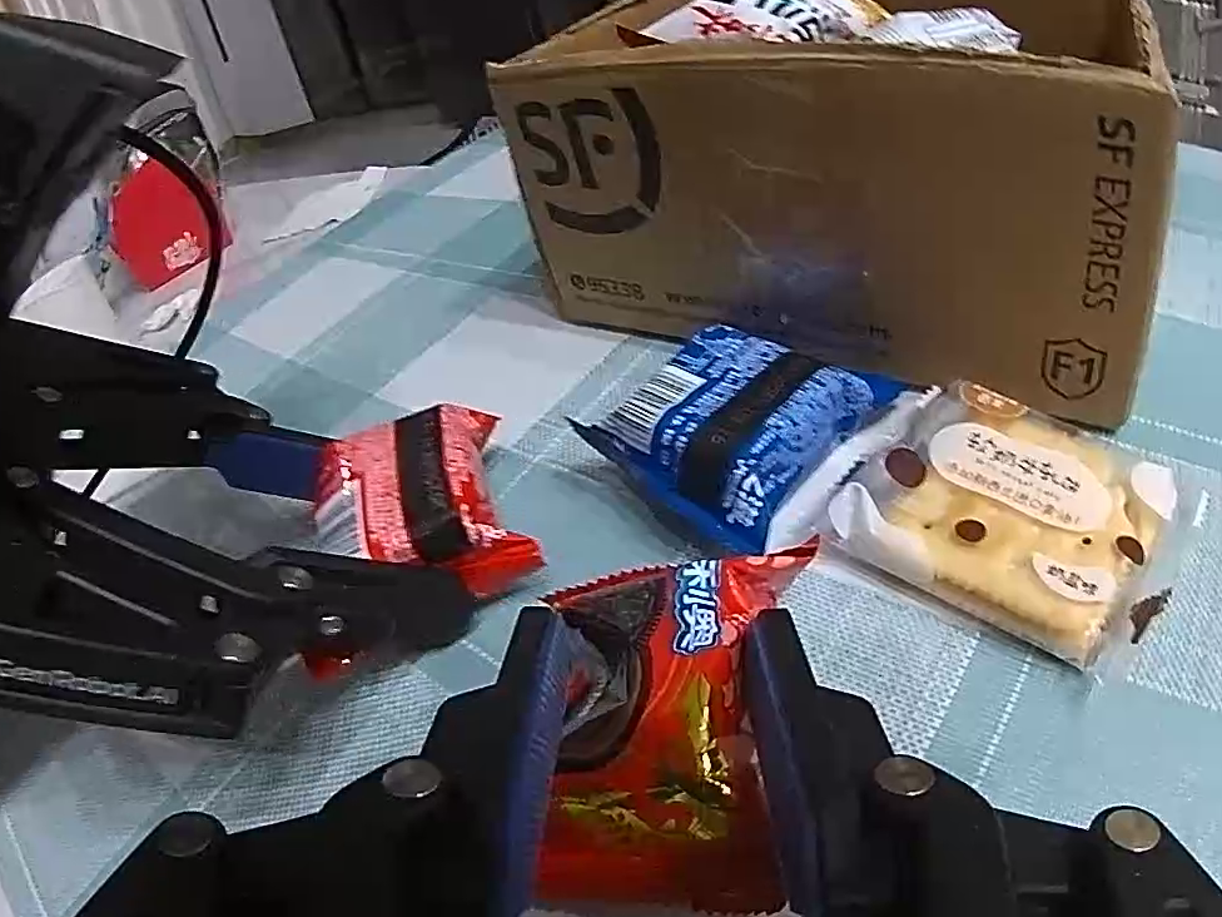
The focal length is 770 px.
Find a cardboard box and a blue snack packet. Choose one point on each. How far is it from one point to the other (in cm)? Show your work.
Cardboard box: at (913, 213), depth ≈ 19.4 cm
Blue snack packet: at (718, 440), depth ≈ 19.9 cm
Difference across the image ≈ 8.2 cm
Depth difference = 19.9 - 19.4 = 0.5 cm
Total distance = sqrt(difference across the image^2 + depth difference^2) = sqrt(8.2^2 + 0.5^2) = 8.2 cm
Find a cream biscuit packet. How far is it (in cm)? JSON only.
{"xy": [1031, 525], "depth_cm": 16.8}
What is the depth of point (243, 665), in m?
0.14
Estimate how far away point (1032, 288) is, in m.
0.19
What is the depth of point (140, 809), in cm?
16.8
